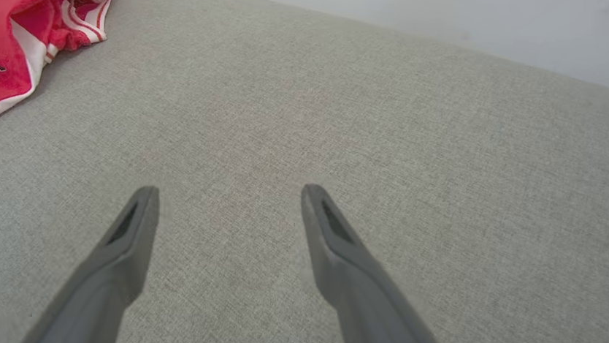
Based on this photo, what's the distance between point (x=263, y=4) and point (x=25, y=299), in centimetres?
Estimated: 34.7 centimetres.
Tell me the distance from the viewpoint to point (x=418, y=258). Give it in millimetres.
Maybe 186 millimetres.
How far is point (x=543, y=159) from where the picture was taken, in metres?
Somewhere near 0.230 metres.
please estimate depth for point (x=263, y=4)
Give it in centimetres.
38.3 centimetres or so.
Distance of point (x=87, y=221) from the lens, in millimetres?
Its depth is about 198 millimetres.
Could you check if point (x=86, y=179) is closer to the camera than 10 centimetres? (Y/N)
N
